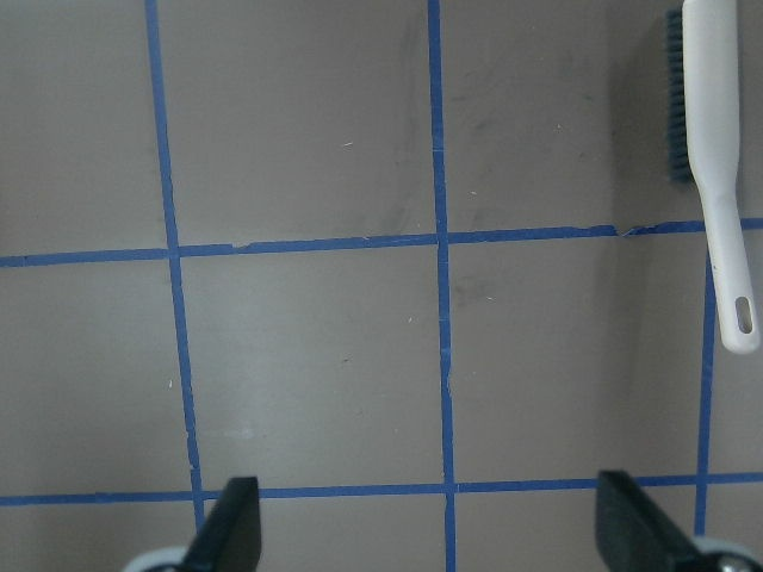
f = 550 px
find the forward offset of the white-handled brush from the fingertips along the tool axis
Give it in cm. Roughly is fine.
28
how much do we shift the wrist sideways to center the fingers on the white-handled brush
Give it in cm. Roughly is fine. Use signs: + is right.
+22
